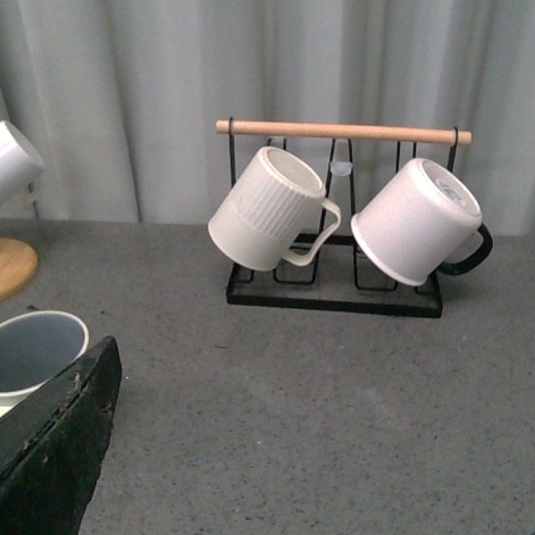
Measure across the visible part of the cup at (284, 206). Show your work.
Actual span ≈ 11.4 cm
Edges: (242, 265), (311, 170)
Span in the image = √((311 − 242)² + (265 − 170)²) = 117 px
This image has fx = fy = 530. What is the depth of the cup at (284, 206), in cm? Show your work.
Distance = focal length × actual span ÷ span in the image = 530 × 11.4 ÷ 117 = 51.6 cm
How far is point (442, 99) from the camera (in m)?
0.608
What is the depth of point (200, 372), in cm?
47.4
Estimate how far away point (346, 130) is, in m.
0.514
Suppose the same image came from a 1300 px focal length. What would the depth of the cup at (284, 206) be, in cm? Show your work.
Distance = focal length × actual span ÷ span in the image = 1300 × 11.4 ÷ 117 = 126.7 cm
